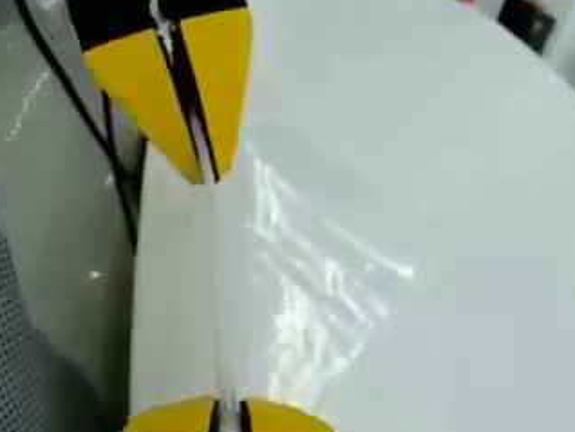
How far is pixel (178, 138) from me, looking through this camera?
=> The camera is 96 mm from pixel (178, 138).
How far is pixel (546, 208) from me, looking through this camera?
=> The camera is 365 mm from pixel (546, 208).
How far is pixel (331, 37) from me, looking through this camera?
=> The camera is 509 mm from pixel (331, 37).
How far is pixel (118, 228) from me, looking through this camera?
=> The camera is 226 mm from pixel (118, 228).
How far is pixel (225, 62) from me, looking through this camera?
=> The camera is 94 mm from pixel (225, 62).
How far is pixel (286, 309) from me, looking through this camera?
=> The camera is 209 mm from pixel (286, 309).
